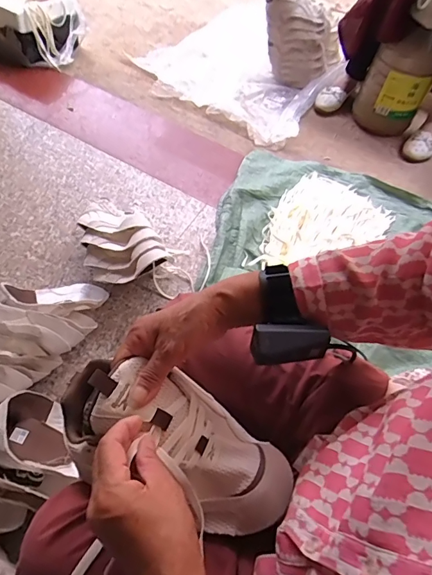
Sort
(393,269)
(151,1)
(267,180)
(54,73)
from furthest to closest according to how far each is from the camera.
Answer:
1. (151,1)
2. (54,73)
3. (267,180)
4. (393,269)

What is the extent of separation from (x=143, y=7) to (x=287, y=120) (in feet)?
3.15

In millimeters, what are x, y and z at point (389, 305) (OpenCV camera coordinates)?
(154, 15, 379)

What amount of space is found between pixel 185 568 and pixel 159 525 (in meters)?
0.03

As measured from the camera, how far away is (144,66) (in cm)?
149.1

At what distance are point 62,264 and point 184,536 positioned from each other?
81.8 centimetres

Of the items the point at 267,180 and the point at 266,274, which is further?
the point at 267,180

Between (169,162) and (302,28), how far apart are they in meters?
0.73

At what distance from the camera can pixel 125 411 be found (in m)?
0.37

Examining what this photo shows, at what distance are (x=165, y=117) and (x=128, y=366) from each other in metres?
1.15

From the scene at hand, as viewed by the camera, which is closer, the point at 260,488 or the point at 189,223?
the point at 260,488

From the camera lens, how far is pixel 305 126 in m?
1.41

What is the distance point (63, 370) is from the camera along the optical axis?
0.86 m

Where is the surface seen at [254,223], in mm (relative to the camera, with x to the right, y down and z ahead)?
(98, -170, 1091)

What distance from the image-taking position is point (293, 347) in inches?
14.80

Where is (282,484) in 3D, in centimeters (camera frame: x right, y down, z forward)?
(6.1, 18.4, 39.7)

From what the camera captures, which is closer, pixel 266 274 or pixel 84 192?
pixel 266 274

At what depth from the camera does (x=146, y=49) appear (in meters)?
1.64

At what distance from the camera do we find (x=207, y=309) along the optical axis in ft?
1.28

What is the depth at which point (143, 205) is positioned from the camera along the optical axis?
1115 millimetres

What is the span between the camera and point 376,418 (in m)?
0.37

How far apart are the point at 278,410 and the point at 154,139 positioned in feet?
3.36

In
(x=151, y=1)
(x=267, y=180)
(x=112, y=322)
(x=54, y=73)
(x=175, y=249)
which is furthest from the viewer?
(x=151, y=1)
